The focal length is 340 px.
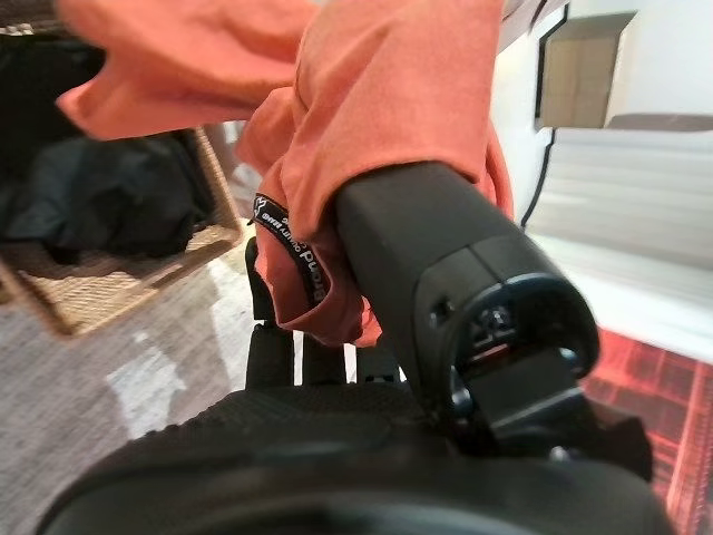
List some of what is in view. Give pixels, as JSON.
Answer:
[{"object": "orange cloth", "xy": [369, 101]}]

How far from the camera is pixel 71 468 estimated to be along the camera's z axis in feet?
2.425
